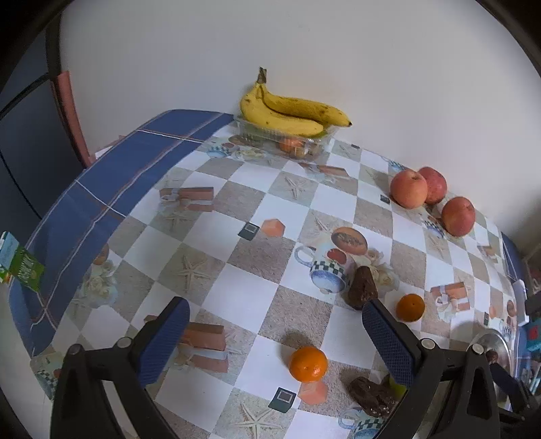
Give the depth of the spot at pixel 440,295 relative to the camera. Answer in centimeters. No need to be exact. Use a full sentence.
The spot at pixel 440,295 has a depth from the camera of 23 centimeters.
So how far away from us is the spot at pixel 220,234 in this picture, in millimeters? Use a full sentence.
From the lens, the spot at pixel 220,234 is about 259 millimeters away.
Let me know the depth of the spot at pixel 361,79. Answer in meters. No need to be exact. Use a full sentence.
From where the picture was taken, the spot at pixel 361,79 is about 0.30 meters away.
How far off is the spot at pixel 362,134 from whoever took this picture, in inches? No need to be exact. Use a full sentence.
The distance from the camera to the spot at pixel 362,134 is 16 inches.
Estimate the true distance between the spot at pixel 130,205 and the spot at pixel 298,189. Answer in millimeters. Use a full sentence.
The vector from the spot at pixel 130,205 to the spot at pixel 298,189 has a length of 273 millimeters.
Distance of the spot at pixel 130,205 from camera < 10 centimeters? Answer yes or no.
No
